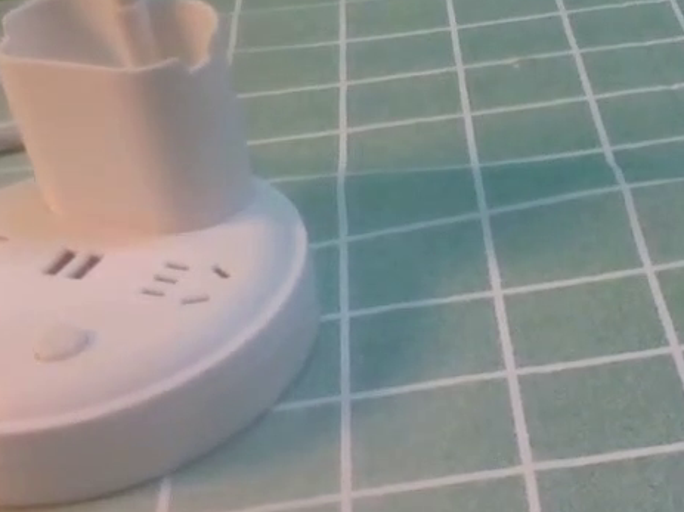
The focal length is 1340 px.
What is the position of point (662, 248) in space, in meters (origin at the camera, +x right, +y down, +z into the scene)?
(0.101, -0.002, 0.416)

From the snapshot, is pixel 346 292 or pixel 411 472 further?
pixel 346 292

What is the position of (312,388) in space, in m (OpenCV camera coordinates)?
(-0.008, 0.038, 0.388)

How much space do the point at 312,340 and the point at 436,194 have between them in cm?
8.8

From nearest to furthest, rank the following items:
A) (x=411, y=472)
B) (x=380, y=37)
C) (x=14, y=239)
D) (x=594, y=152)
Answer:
(x=411, y=472) → (x=14, y=239) → (x=594, y=152) → (x=380, y=37)

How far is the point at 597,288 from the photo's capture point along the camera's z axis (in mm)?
404

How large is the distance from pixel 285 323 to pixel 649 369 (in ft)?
0.34

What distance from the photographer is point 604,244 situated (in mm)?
422

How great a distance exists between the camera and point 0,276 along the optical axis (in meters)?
0.40

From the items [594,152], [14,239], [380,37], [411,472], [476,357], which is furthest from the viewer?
[380,37]

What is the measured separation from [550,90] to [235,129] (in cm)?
15.4

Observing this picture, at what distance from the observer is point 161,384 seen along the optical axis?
35.7cm

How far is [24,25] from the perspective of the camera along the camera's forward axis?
409 millimetres

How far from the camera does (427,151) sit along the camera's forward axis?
1.592 feet

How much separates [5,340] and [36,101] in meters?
0.07

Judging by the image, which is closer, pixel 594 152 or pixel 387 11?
pixel 594 152

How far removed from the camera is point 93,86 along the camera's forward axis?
383mm

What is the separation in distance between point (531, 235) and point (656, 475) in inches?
4.53

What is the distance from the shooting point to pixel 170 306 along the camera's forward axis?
1.240ft

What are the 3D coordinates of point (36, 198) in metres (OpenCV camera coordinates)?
(-0.094, -0.018, 0.436)

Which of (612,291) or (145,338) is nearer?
(145,338)

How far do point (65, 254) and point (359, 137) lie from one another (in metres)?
0.13

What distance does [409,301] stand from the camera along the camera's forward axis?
414 mm
